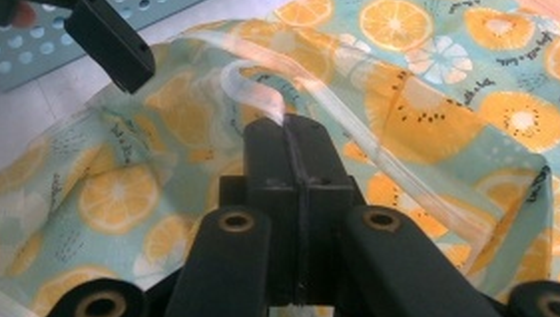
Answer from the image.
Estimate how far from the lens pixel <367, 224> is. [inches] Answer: Roughly 2.9 inches
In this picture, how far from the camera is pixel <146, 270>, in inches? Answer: Roughly 8.8 inches
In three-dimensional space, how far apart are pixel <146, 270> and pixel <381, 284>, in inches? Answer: Roughly 7.4 inches
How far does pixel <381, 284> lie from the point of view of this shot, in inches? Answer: Roughly 2.4 inches
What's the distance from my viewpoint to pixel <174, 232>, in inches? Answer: Roughly 9.2 inches
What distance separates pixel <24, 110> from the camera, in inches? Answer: Roughly 10.9 inches
